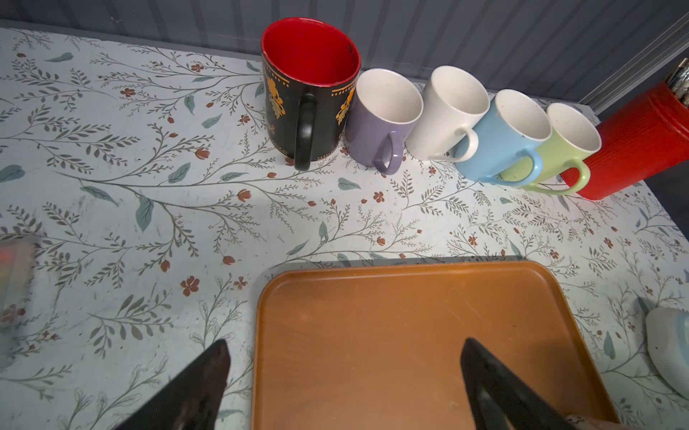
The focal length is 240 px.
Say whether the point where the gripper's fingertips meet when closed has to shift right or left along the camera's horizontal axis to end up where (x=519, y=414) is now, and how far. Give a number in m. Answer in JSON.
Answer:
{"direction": "right", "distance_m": 0.047}

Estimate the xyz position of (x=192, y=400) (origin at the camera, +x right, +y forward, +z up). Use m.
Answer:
(-0.046, 0.072, -0.052)

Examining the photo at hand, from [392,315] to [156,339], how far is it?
223mm

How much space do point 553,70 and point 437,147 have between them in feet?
1.419

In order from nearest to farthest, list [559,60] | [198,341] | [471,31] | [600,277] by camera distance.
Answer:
[198,341], [600,277], [471,31], [559,60]

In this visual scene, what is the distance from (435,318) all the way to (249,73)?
41.3cm

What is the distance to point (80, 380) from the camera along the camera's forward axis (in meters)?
0.190

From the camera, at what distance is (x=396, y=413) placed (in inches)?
8.92

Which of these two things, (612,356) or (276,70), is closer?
(276,70)

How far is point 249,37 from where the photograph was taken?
1.315 feet

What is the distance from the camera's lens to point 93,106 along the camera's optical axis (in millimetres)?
290

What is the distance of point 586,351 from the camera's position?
28.8cm

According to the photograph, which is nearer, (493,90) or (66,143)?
(66,143)

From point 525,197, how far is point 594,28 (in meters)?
0.356

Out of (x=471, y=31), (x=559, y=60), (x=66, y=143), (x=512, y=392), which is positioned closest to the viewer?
(x=512, y=392)

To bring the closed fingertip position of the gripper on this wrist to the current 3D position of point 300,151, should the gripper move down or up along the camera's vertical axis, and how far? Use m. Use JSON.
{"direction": "up", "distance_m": 0.109}

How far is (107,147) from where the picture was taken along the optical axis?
10.75 inches

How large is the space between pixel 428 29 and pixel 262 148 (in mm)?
356

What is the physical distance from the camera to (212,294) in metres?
0.236

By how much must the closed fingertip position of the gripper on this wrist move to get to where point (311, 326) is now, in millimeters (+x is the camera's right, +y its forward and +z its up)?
(-33, 147, -52)

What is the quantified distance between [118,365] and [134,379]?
0.058ft

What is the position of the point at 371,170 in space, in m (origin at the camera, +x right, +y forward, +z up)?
(0.038, 0.349, 0.061)

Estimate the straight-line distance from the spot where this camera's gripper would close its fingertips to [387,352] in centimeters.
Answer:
17.8

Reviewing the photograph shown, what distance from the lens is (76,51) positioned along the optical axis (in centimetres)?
31.7

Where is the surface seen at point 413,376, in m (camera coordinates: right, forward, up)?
(0.070, 0.243, -0.152)

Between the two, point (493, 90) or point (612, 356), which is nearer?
point (612, 356)

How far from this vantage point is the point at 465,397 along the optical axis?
24.6 cm
